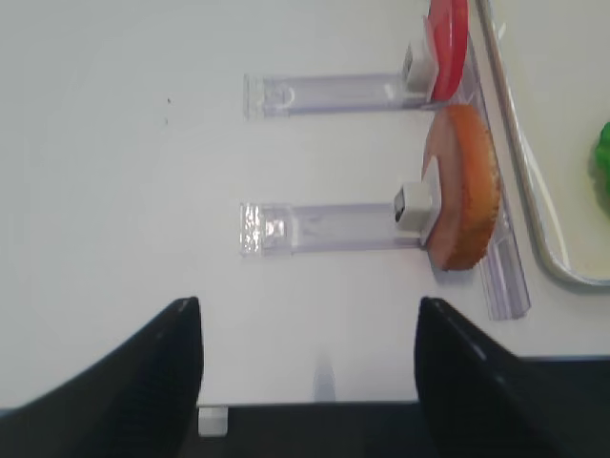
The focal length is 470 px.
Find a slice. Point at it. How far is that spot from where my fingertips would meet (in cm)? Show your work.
Where the fingertips would meet: at (310, 315), depth ≈ 12.1 cm
Slice: at (458, 138), depth ≈ 24.6 cm
Ahead = object depth − fingertip depth = 24.6 − 12.1 = 12.5 cm
Right of the fingertips ≈ 7.9 cm
Down from the fingertips ≈ -6.4 cm
Total distance = √(ahead² + right² + down²) = √(12.5² + 7.9² + (-6.4)²) = 16.1 cm
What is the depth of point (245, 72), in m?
0.39
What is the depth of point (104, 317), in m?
0.31
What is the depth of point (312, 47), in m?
0.40
